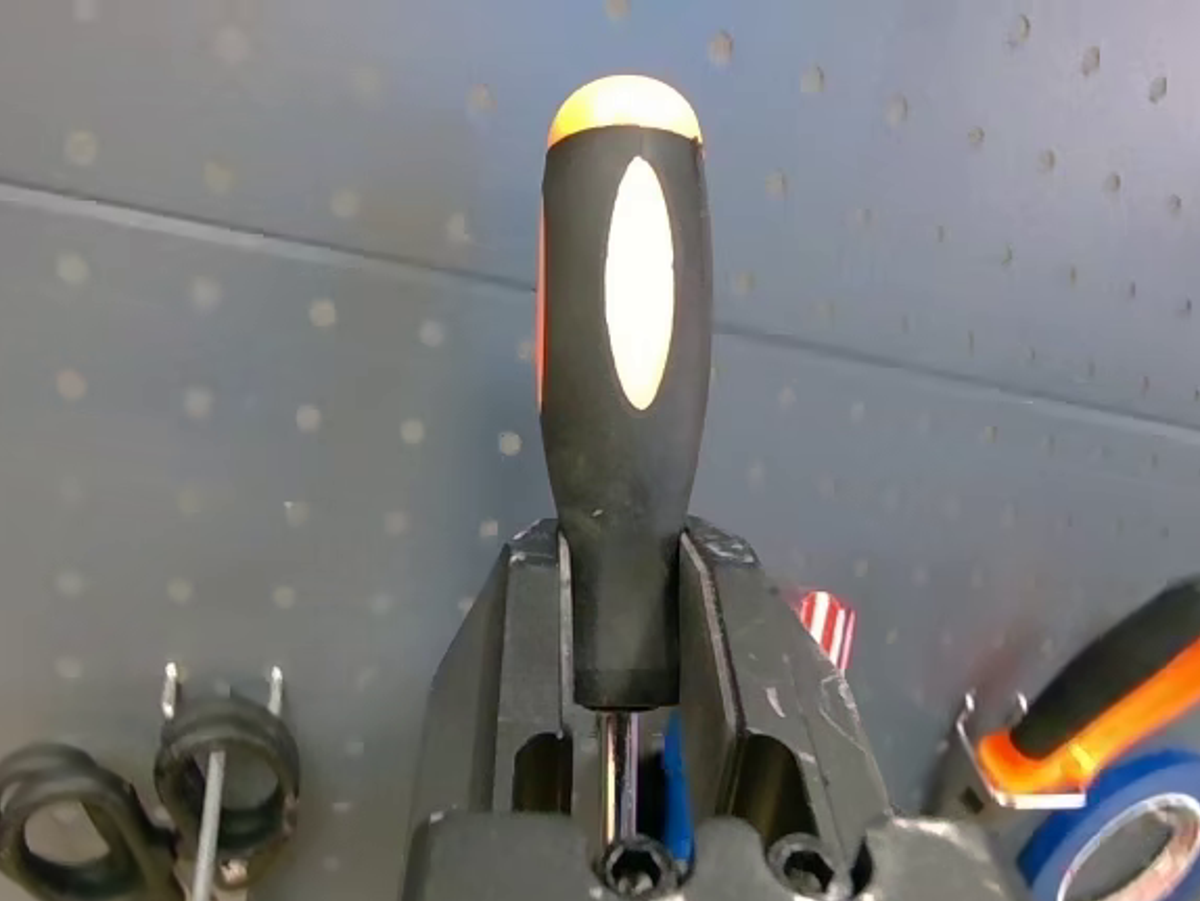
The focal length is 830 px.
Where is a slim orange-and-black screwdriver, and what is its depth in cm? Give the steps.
Pixel: (619, 398)
Endpoints: (548, 457), (695, 457)
Apparent span = 695 - 548 = 147 px
Actual span ≈ 2.0 cm
Depth = focal length * actual span / apparent span = 830 * 2.0 / 147 = 11.3 cm
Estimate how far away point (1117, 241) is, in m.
0.235
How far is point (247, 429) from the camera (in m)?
0.191
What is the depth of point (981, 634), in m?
0.292
